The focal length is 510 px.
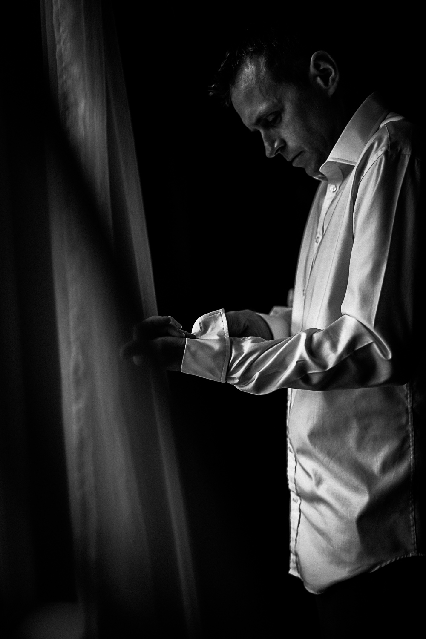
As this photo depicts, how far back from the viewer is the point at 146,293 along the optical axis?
108 cm

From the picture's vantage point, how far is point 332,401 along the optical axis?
1.05m

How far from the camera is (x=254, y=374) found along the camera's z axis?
902 mm

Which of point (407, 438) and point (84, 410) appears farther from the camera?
point (407, 438)

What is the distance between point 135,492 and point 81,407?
0.78 feet

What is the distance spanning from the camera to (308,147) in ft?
3.72

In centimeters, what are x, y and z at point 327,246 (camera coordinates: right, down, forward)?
(25, -16, 112)

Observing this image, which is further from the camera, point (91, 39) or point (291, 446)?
point (291, 446)

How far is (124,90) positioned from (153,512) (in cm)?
91

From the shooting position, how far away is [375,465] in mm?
1021

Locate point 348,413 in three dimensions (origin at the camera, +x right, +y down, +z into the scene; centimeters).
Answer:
(28, 19, 104)

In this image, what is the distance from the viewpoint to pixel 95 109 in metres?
0.93

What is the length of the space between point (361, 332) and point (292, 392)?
14.3 inches

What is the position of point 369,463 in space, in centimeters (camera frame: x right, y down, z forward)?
(32, 29, 103)

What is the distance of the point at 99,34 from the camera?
974mm

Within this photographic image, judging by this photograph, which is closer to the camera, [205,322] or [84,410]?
[84,410]

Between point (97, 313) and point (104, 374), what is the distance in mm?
111

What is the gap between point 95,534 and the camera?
0.87 meters

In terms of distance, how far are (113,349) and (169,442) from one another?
0.33 meters

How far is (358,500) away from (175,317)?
649 mm

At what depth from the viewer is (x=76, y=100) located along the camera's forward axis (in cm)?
86
